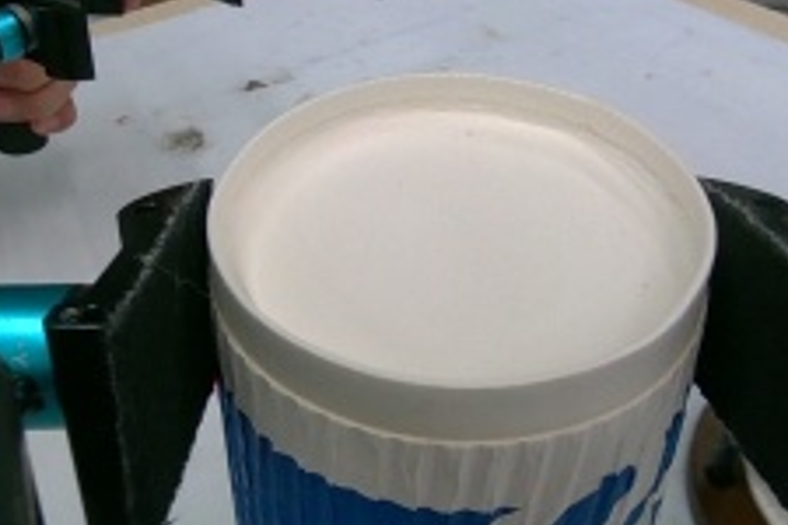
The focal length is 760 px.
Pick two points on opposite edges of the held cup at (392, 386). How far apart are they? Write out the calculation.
Physical size ≈ 5.3 cm
Edges: (225, 386), (688, 386)
Size in pixels = 688 - 225 = 463 px
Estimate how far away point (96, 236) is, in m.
0.359
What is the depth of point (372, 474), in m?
0.079
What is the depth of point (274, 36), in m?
0.514
